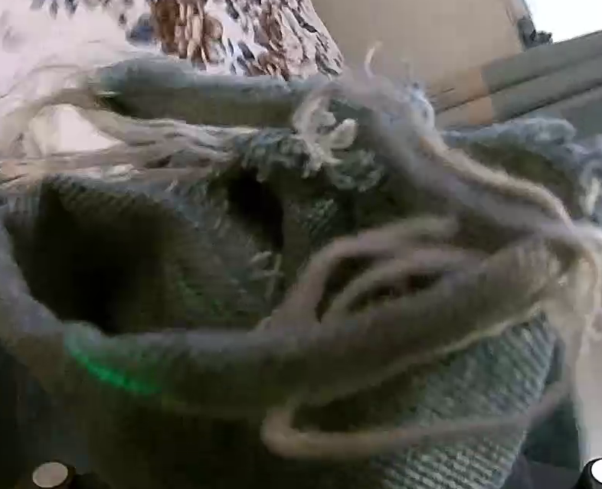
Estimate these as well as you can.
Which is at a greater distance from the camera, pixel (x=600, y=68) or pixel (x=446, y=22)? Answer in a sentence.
Out of pixel (x=600, y=68) and pixel (x=446, y=22), the one further from the camera is pixel (x=446, y=22).
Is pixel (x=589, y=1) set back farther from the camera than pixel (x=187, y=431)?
yes
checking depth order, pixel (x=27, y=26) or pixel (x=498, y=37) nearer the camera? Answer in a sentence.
Comparing pixel (x=27, y=26) with pixel (x=498, y=37), the nearer to the camera is pixel (x=27, y=26).
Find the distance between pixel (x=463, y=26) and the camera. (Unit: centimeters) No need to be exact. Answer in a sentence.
The range from the camera to pixel (x=463, y=26) is 77 centimeters.
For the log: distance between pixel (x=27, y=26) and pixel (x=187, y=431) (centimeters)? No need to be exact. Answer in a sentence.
The direct distance between pixel (x=27, y=26) and pixel (x=187, y=431) works out to 46 centimeters.
